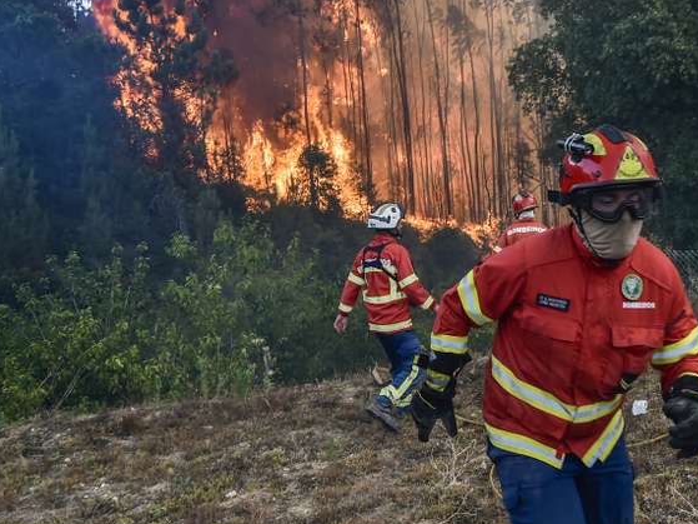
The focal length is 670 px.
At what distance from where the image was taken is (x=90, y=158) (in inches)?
1283

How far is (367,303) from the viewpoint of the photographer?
22.7 feet

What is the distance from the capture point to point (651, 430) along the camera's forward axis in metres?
6.04

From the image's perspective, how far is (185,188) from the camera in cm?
3469

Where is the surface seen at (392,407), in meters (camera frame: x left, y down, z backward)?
(-0.47, 1.53, -7.09)

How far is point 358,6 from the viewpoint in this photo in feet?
157

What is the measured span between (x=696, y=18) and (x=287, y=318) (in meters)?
10.8

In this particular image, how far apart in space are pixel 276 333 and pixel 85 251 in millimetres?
16730

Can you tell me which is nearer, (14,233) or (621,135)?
(621,135)

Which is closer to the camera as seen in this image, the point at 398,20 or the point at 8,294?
the point at 8,294

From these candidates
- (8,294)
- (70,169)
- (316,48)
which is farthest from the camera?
(316,48)

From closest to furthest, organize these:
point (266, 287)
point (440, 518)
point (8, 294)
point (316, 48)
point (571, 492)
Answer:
point (571, 492) < point (440, 518) < point (266, 287) < point (8, 294) < point (316, 48)

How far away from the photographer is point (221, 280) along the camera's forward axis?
14.1m

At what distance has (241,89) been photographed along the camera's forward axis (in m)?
46.5

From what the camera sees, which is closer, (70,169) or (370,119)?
(70,169)

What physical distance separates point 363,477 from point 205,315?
692 centimetres

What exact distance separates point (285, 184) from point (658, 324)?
40.6m

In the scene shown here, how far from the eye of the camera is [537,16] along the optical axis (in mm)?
52101

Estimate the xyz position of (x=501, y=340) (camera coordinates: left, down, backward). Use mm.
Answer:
(-663, 342, -2865)

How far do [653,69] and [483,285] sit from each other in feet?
44.2

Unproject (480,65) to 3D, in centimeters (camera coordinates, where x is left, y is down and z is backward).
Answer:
(-1036, -1544, -5214)

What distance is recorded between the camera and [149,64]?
1402 inches

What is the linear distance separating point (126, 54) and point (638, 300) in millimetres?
37232
